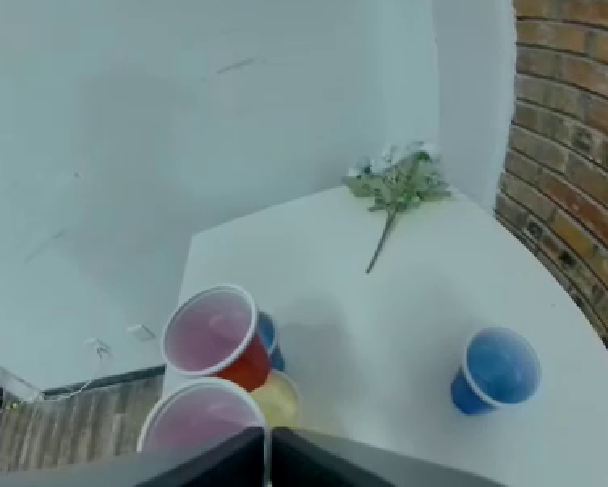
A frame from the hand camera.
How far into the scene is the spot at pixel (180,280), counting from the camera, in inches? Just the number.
30.1
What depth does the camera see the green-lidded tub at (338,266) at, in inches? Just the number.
no green-lidded tub in view
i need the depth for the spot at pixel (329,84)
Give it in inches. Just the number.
21.9
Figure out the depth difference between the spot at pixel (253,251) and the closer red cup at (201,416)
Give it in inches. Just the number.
14.6
